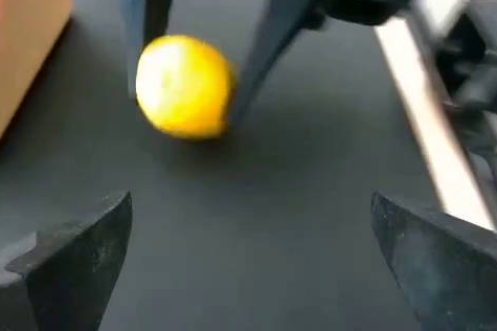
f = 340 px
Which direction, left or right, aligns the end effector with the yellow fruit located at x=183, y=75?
The side of the gripper that the yellow fruit located at x=183, y=75 is on is the left.
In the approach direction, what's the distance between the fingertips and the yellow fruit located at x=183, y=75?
Looking down the gripper's axis, the fingertips are behind the yellow fruit located at x=183, y=75 by 5.6 cm.
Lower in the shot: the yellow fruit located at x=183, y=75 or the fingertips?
The fingertips are lower in the shot.
